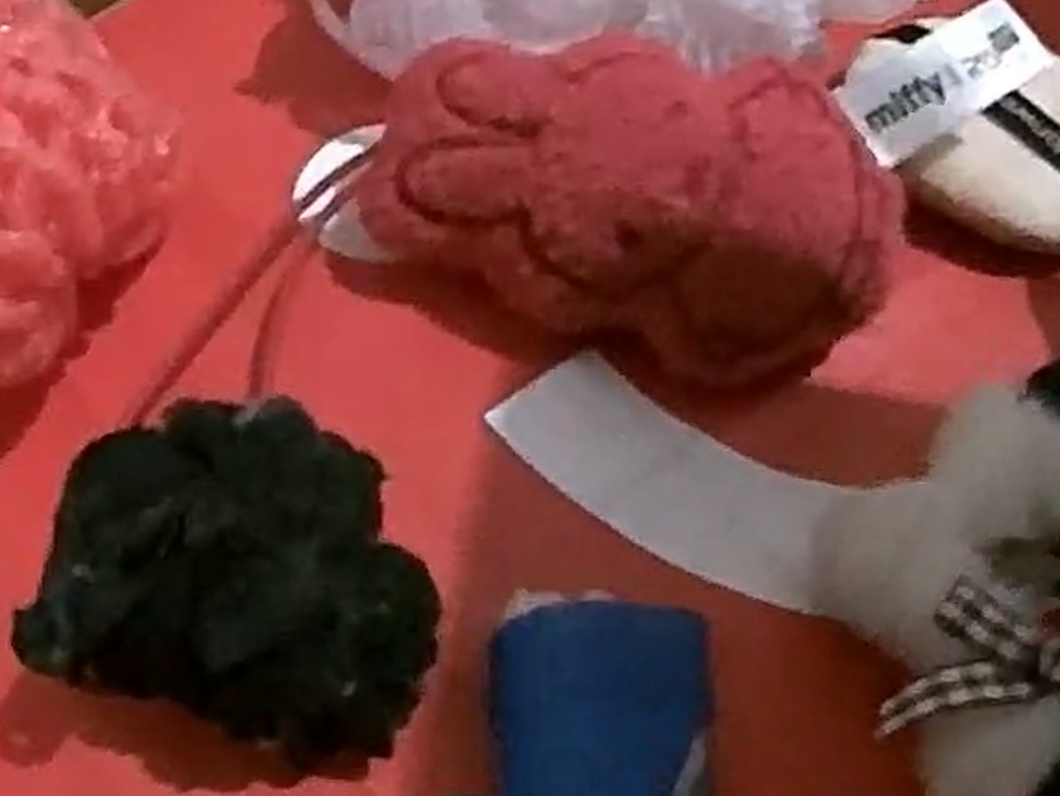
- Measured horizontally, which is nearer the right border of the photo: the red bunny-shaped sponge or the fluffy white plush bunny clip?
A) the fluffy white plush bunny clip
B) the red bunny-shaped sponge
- A
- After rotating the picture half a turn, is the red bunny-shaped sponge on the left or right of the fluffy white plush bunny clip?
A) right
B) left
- A
